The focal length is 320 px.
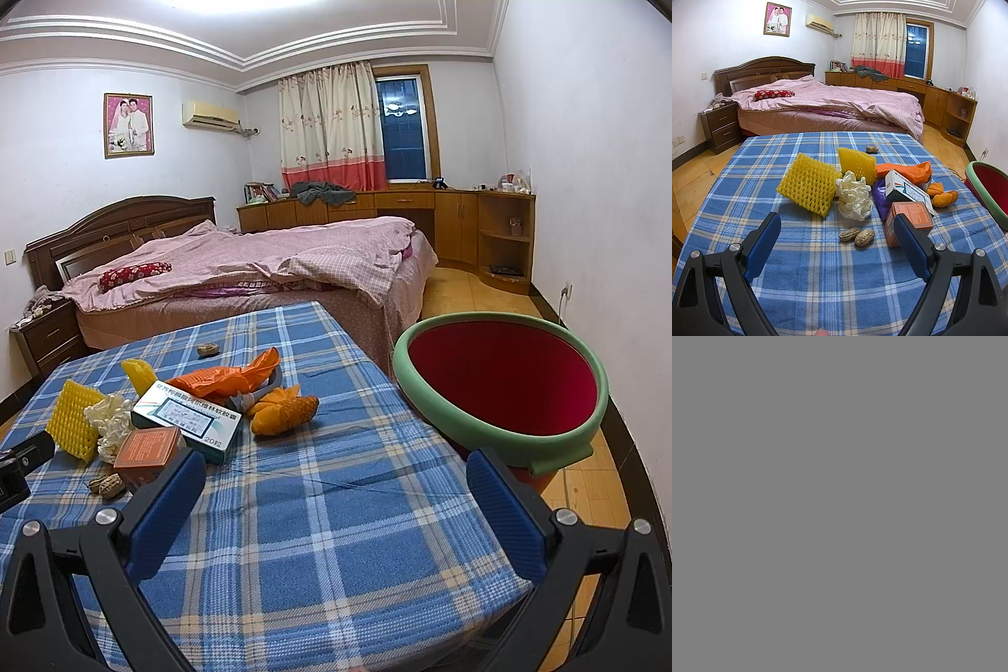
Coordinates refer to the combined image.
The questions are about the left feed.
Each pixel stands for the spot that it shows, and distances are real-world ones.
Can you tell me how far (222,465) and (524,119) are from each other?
287.1 centimetres

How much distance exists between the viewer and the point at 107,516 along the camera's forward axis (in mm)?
57

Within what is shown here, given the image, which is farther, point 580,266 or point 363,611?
point 580,266

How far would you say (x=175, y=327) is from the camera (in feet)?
3.903

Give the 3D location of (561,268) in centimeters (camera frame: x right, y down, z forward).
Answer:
(128.5, -41.8, 145.5)

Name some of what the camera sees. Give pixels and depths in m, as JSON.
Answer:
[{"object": "bin", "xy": [504, 386], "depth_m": 0.413}]

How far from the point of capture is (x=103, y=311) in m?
1.345

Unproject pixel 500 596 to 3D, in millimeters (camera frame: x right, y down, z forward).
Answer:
(90, 137, 109)

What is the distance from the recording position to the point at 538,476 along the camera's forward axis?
198 millimetres

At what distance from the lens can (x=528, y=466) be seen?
206 millimetres

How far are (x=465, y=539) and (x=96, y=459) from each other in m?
0.334

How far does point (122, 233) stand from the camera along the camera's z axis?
2042 millimetres

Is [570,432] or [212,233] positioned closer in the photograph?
[570,432]

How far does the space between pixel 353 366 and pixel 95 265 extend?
2.357 m

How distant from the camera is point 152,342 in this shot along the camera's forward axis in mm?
499

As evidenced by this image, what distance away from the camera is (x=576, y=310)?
124.7 centimetres

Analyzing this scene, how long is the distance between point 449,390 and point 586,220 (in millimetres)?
1344

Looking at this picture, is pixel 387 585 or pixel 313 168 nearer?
pixel 387 585
